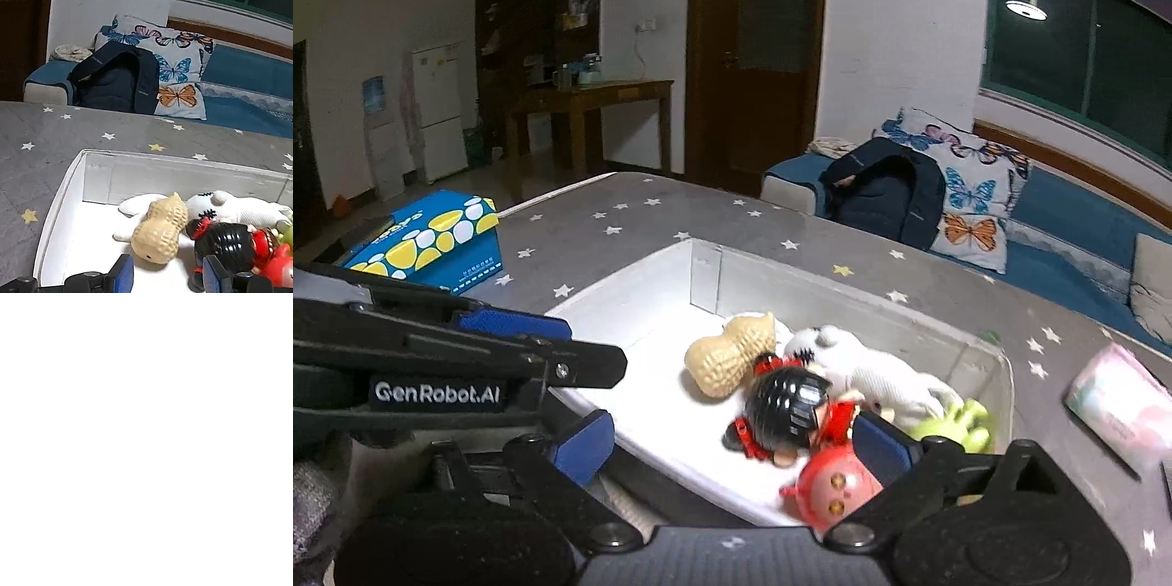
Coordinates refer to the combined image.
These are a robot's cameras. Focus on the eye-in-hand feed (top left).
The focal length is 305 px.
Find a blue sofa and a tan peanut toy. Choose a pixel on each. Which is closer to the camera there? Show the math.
Blue sofa: at (249, 93), depth ≈ 185.9 cm
Tan peanut toy: at (160, 229), depth ≈ 27.6 cm
Compare the depths: 27.6 < 185.9
Closer: tan peanut toy
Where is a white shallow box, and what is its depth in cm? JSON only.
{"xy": [69, 195], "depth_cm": 26.9}
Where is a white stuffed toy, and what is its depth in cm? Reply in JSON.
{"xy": [233, 207], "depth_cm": 31.8}
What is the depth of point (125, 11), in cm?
170.9
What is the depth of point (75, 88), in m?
1.23
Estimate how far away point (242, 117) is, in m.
1.68
